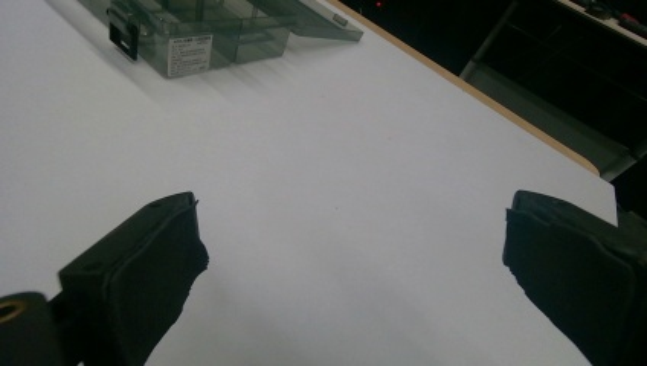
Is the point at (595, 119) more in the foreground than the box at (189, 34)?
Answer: nope
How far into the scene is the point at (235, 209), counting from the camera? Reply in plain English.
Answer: It's 0.183 m away.
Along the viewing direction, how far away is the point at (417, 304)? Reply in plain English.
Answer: The point at (417, 304) sits about 0.181 m away.
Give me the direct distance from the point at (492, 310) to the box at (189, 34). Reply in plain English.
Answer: They're about 0.262 m apart.
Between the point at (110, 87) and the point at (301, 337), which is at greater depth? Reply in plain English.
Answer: The point at (110, 87), it's more distant.
